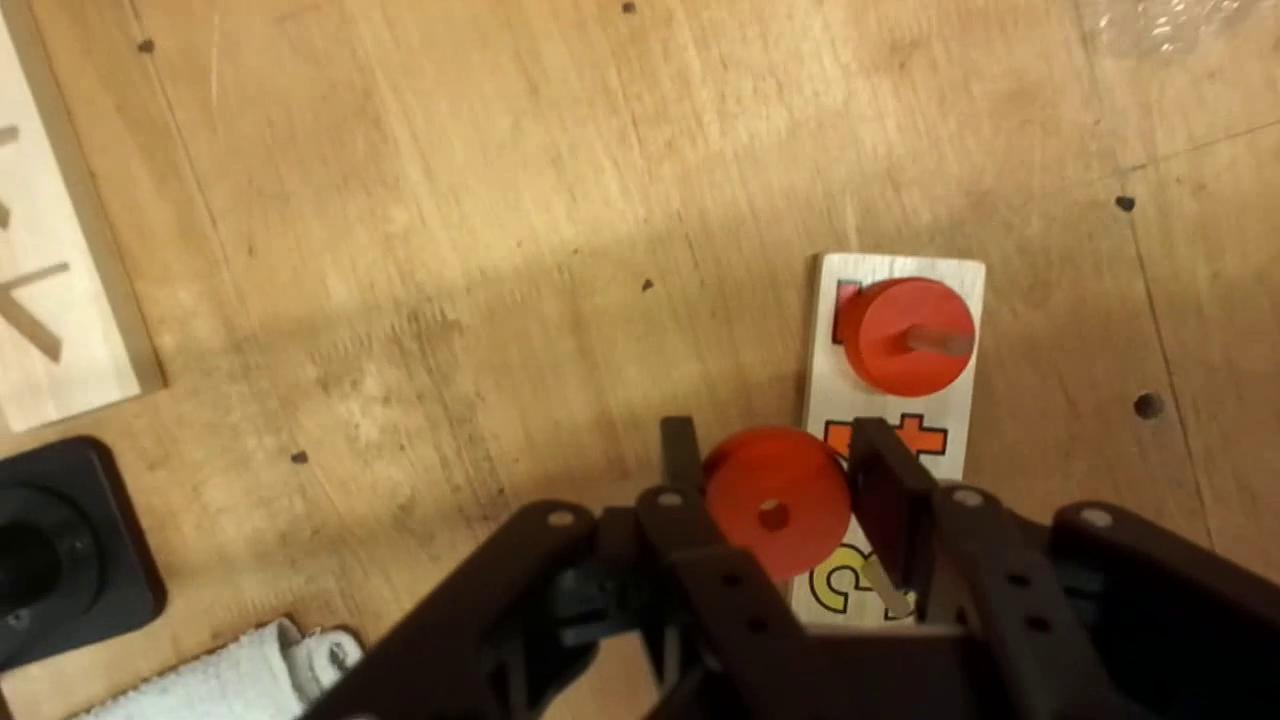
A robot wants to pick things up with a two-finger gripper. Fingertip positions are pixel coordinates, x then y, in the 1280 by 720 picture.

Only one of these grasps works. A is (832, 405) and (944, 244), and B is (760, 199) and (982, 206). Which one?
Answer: A

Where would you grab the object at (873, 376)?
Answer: [[883, 423], [920, 246]]

